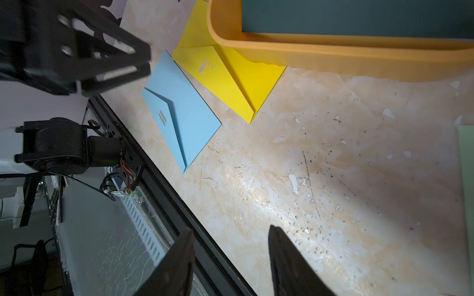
**Horizontal and vertical move so the jaws point at the orange storage box near x=413, y=60?**
11 cm to the right, 8 cm up.

**Please report the distance between the lens and the orange storage box near x=413, y=60.**
Approx. 10 cm.

